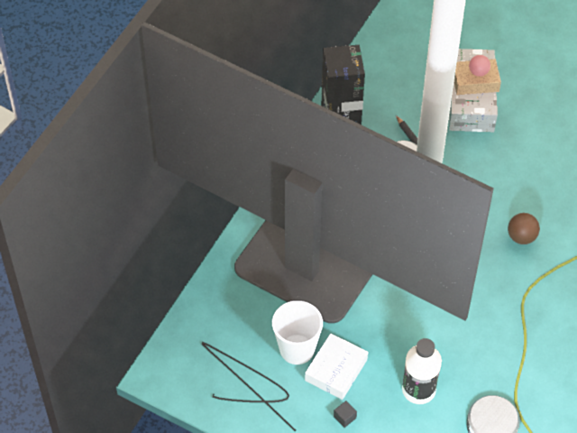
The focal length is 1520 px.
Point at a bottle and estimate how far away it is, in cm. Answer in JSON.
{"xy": [421, 372], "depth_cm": 245.8}
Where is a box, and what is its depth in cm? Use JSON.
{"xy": [336, 366], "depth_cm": 255.1}
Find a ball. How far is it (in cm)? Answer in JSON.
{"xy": [480, 65], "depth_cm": 279.6}
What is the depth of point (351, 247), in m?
2.559
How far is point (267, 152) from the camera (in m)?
2.476
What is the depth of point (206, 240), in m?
3.170
